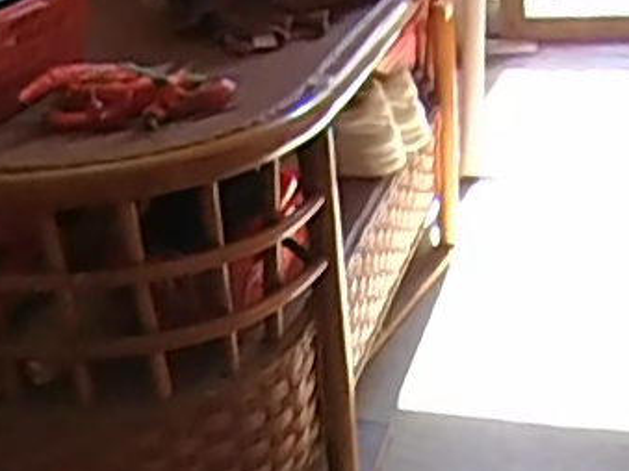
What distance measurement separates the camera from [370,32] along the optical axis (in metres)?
1.256

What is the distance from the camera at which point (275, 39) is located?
1216 millimetres

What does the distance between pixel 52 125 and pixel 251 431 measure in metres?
0.354

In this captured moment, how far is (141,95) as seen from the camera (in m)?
1.034

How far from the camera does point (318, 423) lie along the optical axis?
3.784 ft

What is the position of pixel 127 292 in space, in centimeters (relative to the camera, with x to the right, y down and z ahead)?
(-16.3, 4.9, 92.8)

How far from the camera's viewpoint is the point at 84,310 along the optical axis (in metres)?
0.937

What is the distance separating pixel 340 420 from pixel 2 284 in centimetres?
45.7

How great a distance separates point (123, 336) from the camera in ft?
3.137

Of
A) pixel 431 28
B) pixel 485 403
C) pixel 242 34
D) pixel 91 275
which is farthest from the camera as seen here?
pixel 485 403

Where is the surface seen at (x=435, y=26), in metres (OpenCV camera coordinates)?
(0.202, -0.350, 1.755)

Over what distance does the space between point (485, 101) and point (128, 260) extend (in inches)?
66.59

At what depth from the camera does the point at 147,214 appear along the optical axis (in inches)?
36.19

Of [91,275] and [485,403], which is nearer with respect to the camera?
[91,275]

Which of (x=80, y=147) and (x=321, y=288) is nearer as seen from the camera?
(x=80, y=147)

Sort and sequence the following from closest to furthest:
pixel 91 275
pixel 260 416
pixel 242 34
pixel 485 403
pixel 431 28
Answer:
1. pixel 91 275
2. pixel 260 416
3. pixel 242 34
4. pixel 431 28
5. pixel 485 403

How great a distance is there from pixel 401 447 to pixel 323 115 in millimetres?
508

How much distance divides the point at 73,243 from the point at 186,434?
22.2 centimetres

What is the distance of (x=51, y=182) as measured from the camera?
0.883m

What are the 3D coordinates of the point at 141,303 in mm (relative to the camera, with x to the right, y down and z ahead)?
(-152, 59, 936)

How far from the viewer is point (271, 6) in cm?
127.0

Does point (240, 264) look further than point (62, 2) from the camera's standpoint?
No

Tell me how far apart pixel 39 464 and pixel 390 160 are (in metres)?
0.632
